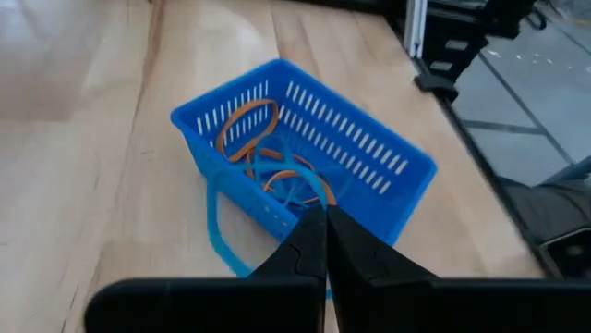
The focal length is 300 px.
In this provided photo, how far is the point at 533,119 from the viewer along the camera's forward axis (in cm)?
207.9

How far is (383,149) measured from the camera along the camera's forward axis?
0.231 meters

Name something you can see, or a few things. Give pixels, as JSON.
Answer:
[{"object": "blue rubber band", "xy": [215, 232]}]

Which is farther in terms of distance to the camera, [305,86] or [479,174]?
[479,174]

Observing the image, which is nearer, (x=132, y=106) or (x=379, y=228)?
(x=379, y=228)

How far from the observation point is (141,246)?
0.623 feet

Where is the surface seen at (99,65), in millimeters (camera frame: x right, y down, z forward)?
(-187, -98, 278)

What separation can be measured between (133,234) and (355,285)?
0.176m

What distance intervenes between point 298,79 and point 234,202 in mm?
112

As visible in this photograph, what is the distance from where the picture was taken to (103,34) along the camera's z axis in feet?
1.001

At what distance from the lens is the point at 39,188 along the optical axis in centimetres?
19.7

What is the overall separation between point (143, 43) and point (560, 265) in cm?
43.4

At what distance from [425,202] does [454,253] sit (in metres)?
0.049

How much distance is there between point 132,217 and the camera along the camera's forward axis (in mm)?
200

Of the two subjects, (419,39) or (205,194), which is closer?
(205,194)

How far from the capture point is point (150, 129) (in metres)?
0.247

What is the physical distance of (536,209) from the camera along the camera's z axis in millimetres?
528

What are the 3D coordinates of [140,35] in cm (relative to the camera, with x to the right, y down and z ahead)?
(-16.9, -14.3, 31.8)
